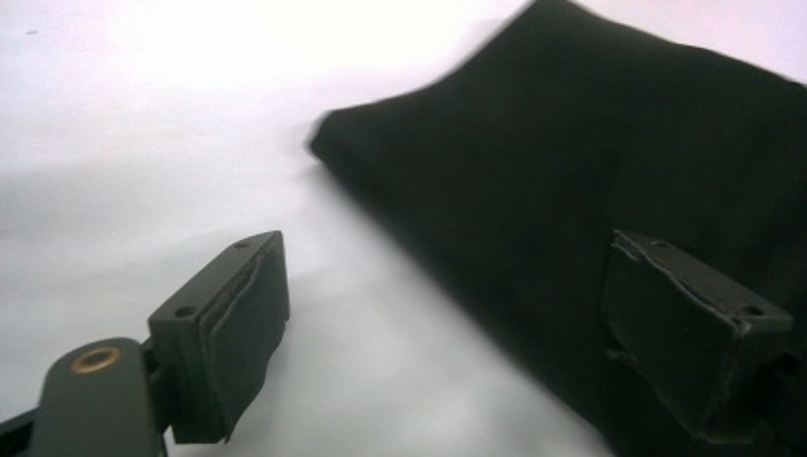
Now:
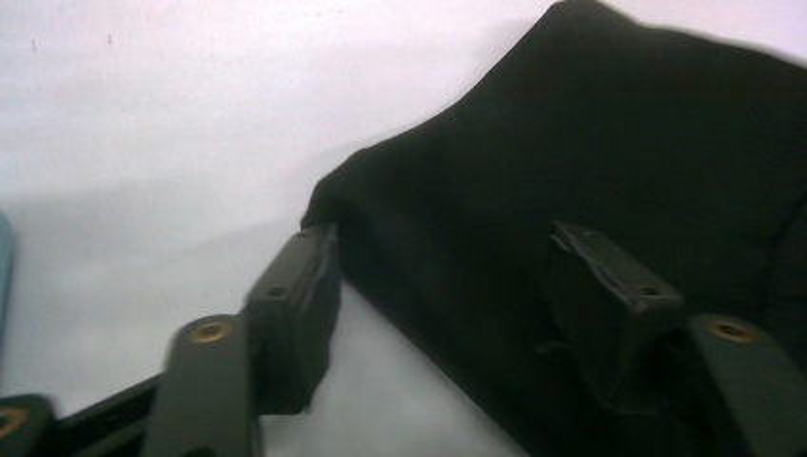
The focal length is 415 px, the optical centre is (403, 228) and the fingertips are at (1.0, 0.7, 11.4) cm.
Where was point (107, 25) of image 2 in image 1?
[29, 17]
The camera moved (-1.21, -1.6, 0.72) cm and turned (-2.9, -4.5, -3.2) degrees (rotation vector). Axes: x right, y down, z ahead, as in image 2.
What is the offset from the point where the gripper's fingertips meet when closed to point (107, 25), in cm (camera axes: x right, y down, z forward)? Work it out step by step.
Match in image 1: (29, 17)
Lens distortion: small
With the camera's turn undone = (29, 17) rotated by (2.9, 4.5, 3.2) degrees = (87, -15)
Parallax in y = -15 - 25 = -40 px
Pixels from centre = -15 - 228 = -243 px
Depth = (focal length · move down - pixels from centre · move ahead) / parallax = (415 · (-1.6) - (-243) · 0.72) / (-40) = (-664 - (-174.96)) / (-40) = -489.04 / (-40) = 12.2 cm
Right of the camera ≈ -8.8 cm
Down from the camera ≈ -6.1 cm
Offset = (right, down, depth) - fingertips = (-8.8, -6.1, 12.2) - (1.0, 0.7, 11.4) = (-9.8, -6.8, 0.8) cm
Would the fingertips close on that exact spot? no
